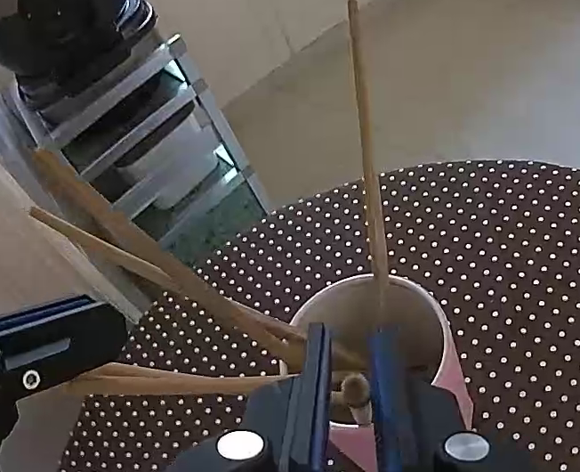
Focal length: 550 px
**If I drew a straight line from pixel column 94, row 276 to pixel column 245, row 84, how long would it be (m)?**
1.34m

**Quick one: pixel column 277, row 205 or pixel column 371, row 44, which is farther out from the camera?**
pixel column 371, row 44

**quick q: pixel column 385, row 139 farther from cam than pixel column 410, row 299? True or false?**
true

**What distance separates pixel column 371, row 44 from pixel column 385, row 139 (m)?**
0.51m

